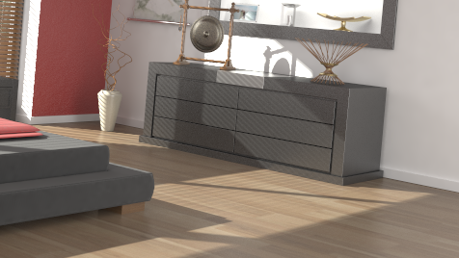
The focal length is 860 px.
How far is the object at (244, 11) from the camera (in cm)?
668.5
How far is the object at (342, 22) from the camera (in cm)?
614.4
